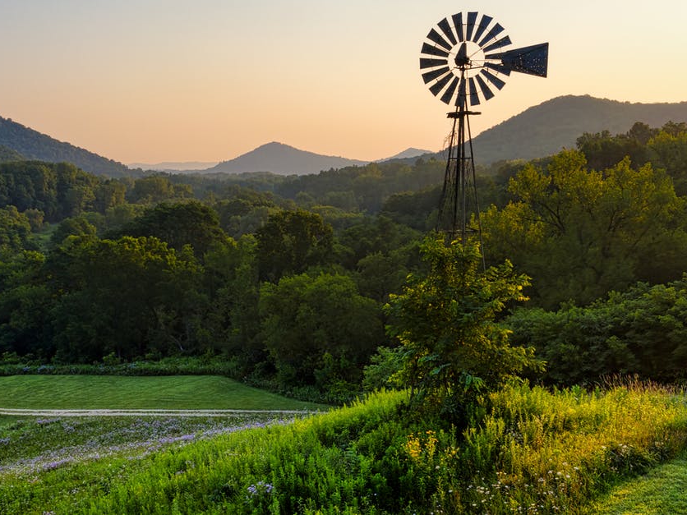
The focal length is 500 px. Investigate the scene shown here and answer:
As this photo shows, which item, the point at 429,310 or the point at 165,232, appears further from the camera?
the point at 165,232

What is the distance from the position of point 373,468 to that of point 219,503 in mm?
2799

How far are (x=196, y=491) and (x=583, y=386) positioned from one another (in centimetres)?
1477

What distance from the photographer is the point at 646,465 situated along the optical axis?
8.29 metres

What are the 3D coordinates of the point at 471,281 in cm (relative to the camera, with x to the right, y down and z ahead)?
(261, 50, 1053)

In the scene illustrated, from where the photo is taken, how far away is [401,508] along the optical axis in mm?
7956

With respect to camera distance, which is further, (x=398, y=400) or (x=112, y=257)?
(x=112, y=257)

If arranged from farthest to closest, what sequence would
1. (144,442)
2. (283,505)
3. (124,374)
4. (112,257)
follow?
(112,257) → (124,374) → (144,442) → (283,505)

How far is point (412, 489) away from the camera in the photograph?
839cm

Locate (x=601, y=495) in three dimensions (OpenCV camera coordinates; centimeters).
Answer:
(368, 342, 747)

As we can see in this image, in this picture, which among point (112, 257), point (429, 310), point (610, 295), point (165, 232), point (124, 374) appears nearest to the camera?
point (429, 310)

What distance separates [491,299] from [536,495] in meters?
3.97

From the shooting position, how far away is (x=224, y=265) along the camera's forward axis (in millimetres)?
51875

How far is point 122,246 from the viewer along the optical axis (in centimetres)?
5053

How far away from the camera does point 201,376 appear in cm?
3579

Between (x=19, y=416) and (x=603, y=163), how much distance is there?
194 feet

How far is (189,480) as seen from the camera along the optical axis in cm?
965

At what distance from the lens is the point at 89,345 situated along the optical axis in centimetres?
4946

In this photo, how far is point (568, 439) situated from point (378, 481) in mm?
3418

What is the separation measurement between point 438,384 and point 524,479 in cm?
282

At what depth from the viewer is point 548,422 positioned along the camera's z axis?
9841mm

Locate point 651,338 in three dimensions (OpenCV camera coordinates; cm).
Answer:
(1142, 305, 1964)

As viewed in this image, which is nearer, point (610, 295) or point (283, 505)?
point (283, 505)
